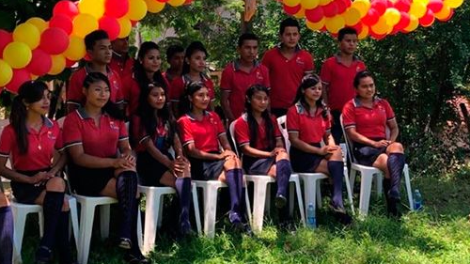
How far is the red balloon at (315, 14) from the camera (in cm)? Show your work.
Edges: (305, 14), (324, 14)
Physical span ≈ 16.1 cm
Span in pixels = 324 - 305 = 19 px
Focal length ≈ 610 px
Distance from the camera = focal length · physical span / span in pixels = 610 · 16.1 / 19 = 516.9 cm
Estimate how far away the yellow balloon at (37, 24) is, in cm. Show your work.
Edges: (29, 18), (44, 30)
Physical span ≈ 12.2 cm
Span in pixels = √((44 - 29)² + (30 - 18)²) = 19 px
Distance from the camera = focal length · physical span / span in pixels = 610 · 12.2 / 19 = 391.7 cm
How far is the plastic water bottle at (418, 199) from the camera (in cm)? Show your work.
Edges: (416, 188), (419, 210)
Physical span ≈ 17.6 cm
Span in pixels = √((419 - 416)² + (210 - 188)²) = 22 px
Distance from the camera = focal length · physical span / span in pixels = 610 · 17.6 / 22 = 488.0 cm
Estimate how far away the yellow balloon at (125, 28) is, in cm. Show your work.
Edges: (125, 16), (125, 37)
Physical span ≈ 14.0 cm
Span in pixels = 37 - 16 = 21 px
Distance from the camera = focal length · physical span / span in pixels = 610 · 14.0 / 21 = 406.7 cm
